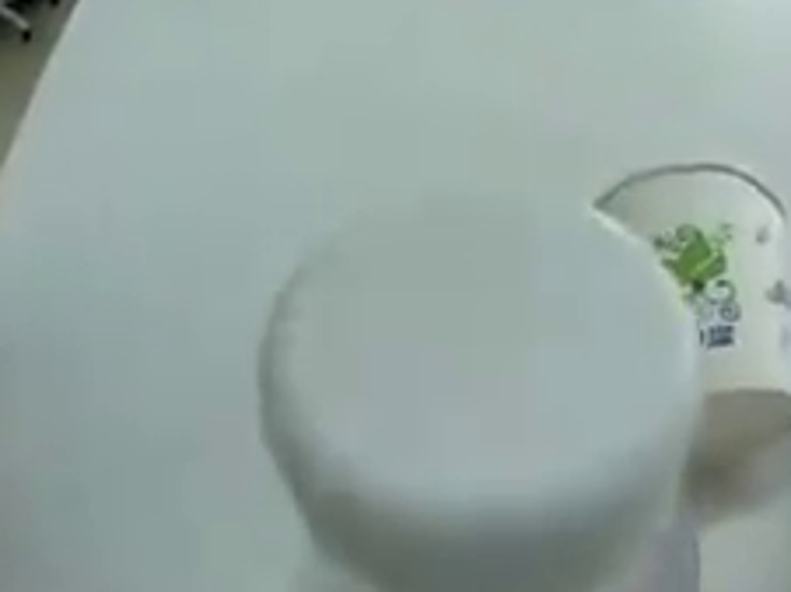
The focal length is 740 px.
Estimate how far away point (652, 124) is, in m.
0.355
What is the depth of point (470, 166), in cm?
33.7
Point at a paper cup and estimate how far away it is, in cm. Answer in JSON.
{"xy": [712, 222], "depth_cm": 22.0}
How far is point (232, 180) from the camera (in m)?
0.337
